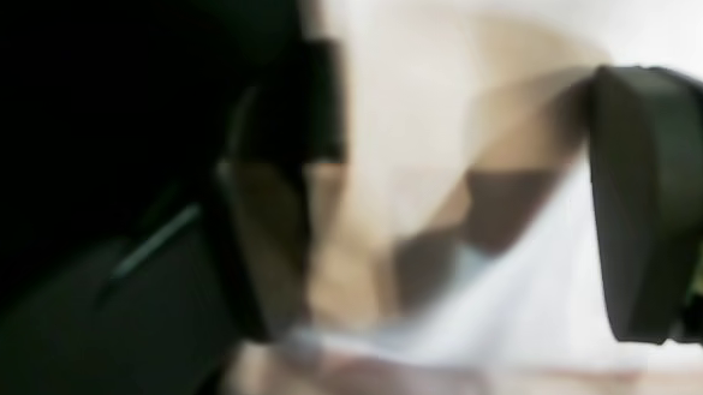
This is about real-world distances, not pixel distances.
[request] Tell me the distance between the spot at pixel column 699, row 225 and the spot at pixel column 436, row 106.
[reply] approx. 52 millimeters
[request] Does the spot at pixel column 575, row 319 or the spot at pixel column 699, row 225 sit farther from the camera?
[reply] the spot at pixel column 575, row 319
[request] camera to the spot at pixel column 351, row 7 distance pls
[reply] approx. 114 millimeters
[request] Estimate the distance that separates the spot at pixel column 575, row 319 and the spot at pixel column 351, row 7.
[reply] approx. 72 millimeters
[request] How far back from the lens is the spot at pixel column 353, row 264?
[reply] approx. 123 millimeters
